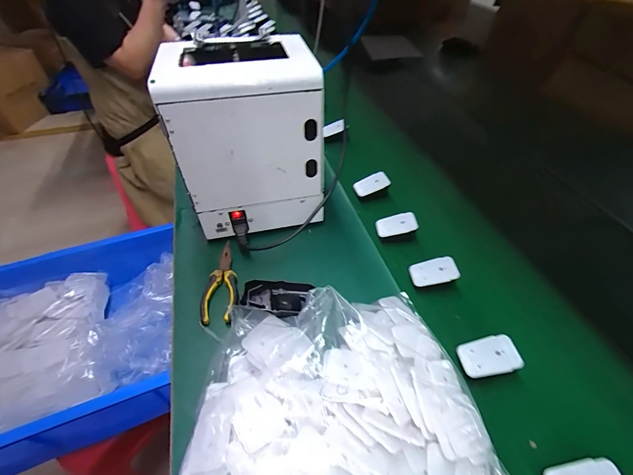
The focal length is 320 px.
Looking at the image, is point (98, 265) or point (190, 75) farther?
point (98, 265)

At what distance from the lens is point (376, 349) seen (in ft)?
1.33

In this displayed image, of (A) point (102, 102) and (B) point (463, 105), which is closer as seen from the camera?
(A) point (102, 102)

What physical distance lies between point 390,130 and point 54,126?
2.27 meters

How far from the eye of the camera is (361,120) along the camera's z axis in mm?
1619

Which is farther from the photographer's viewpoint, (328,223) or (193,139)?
(328,223)

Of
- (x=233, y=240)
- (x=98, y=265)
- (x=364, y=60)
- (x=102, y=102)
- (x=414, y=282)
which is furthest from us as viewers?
(x=364, y=60)

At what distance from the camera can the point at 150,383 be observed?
1.714ft

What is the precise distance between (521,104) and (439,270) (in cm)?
138.1

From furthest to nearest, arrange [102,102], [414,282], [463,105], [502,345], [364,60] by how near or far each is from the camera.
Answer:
[463,105] > [364,60] > [102,102] > [414,282] > [502,345]

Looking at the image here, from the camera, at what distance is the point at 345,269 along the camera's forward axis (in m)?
0.61

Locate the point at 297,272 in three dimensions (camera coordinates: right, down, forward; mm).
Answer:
(-35, 67, 603)

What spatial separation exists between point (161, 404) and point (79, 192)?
177.0 centimetres

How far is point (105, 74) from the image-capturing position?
3.254 feet

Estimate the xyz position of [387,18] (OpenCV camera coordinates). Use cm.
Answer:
(29.9, -91.9, 134.8)

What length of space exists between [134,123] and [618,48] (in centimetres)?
170.2

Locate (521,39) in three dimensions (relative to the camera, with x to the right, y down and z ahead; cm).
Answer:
(87.0, -83.7, 134.3)

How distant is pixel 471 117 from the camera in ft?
5.27

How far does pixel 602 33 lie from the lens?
1.12 meters

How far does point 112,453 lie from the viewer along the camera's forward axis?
0.65 m

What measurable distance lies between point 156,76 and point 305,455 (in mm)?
459

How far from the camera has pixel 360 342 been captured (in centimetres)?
37.1

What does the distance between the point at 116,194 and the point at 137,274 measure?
1304mm
